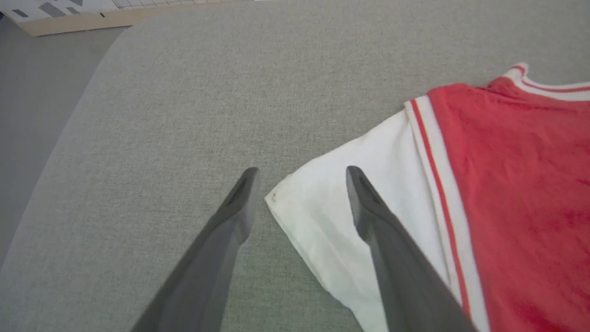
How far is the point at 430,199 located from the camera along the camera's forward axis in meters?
0.14

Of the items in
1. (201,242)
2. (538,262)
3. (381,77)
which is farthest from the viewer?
(381,77)

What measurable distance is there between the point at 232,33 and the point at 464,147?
24.8cm

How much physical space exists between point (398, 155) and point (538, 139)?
0.09 metres

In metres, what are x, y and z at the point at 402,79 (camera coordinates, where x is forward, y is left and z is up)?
(0.190, -0.092, 0.065)

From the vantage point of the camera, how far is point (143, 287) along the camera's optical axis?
153 mm

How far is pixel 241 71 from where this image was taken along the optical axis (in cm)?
21.9

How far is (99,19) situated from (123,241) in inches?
44.73

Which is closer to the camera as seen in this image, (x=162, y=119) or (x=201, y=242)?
(x=201, y=242)

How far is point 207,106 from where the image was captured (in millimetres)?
207

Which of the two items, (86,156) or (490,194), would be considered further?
(86,156)

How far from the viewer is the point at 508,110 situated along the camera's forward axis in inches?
6.07

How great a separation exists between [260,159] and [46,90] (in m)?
1.21

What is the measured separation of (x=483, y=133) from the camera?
0.497ft

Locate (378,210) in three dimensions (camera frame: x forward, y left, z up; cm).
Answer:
(8.0, -3.0, -1.9)

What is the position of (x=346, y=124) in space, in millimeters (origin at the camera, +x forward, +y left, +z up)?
(178, -42, 25)

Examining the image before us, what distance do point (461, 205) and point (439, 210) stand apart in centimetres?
1.4

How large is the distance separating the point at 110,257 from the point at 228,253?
0.16 m

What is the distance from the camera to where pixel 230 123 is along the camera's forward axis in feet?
0.64

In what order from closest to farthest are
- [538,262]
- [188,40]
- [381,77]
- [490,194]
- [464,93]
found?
[538,262]
[490,194]
[464,93]
[381,77]
[188,40]

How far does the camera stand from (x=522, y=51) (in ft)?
0.62

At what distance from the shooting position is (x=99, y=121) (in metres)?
0.23

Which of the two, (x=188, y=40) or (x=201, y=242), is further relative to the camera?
(x=188, y=40)
